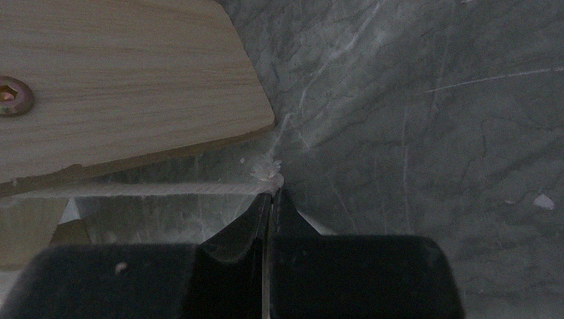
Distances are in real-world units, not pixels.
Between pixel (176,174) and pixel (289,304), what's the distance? 21.6cm
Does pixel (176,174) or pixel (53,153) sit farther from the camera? pixel (176,174)
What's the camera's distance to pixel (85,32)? 9.8cm
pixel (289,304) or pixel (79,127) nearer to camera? pixel (289,304)
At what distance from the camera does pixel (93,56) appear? 9.6cm
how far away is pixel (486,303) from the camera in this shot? 10.0cm
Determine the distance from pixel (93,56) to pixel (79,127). 2.8cm
